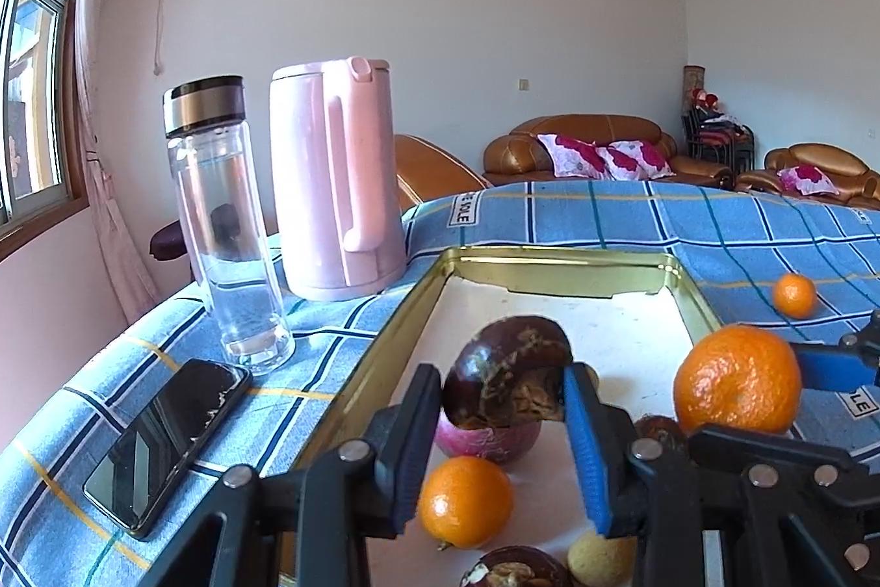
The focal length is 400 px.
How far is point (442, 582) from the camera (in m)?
0.121
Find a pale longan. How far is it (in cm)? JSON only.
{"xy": [600, 558], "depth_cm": 11.0}
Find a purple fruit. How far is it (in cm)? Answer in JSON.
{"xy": [487, 441], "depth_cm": 15.6}
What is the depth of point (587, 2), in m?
2.850
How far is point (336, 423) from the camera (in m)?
0.155
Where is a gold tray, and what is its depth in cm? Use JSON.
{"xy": [409, 311], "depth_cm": 25.7}
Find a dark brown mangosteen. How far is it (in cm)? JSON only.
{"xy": [506, 363], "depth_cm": 11.0}
